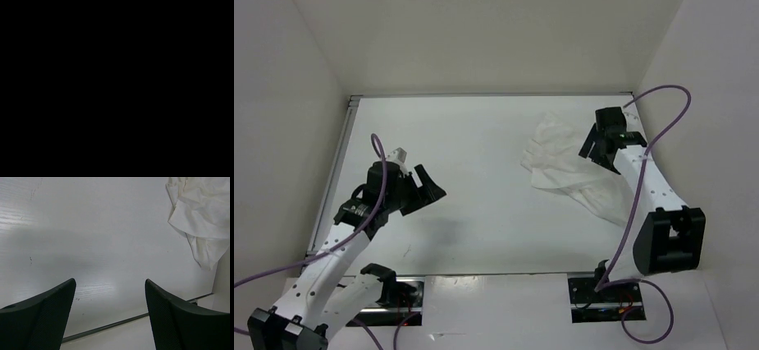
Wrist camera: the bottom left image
(1) The clothing at (x=204, y=213) within 200 millimetres of the fingers' ends? Yes or no?
Solution: no
